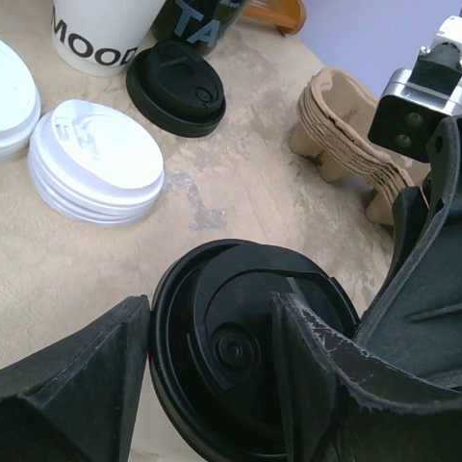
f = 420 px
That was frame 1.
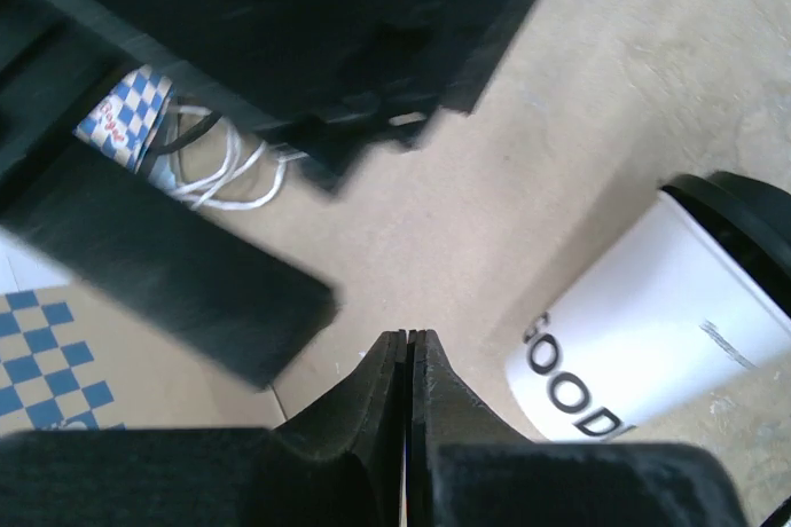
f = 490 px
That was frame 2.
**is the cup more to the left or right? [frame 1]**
Left.

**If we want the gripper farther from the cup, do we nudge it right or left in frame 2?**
Left.

